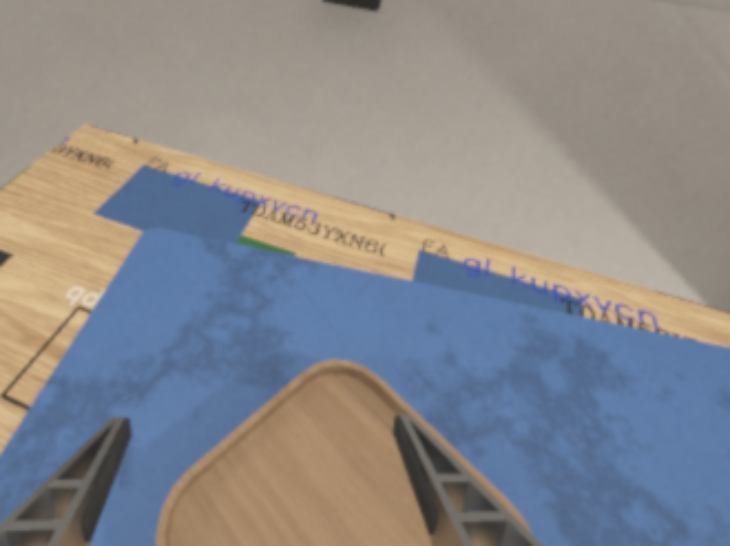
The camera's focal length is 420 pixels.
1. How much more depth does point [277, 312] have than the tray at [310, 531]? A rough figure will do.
by 0.06 m
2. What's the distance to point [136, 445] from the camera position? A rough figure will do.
0.19 m from the camera.
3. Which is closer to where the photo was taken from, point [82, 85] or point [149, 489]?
Pretty sure it's point [149, 489].
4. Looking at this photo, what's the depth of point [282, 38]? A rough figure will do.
Point [282, 38] sits about 2.40 m away.
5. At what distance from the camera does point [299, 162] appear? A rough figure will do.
1.71 m, roughly.
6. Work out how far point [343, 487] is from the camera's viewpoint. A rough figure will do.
0.20 m or so.
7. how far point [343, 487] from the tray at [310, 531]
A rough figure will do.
Best guess: 0.02 m.
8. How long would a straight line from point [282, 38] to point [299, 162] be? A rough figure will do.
Around 1.21 m, point to point.
